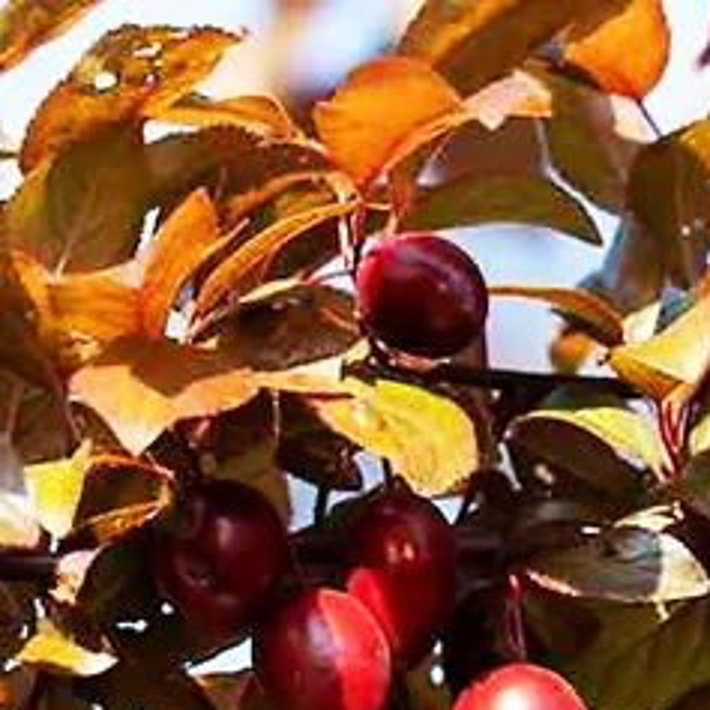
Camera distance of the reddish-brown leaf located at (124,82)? 0.763 metres
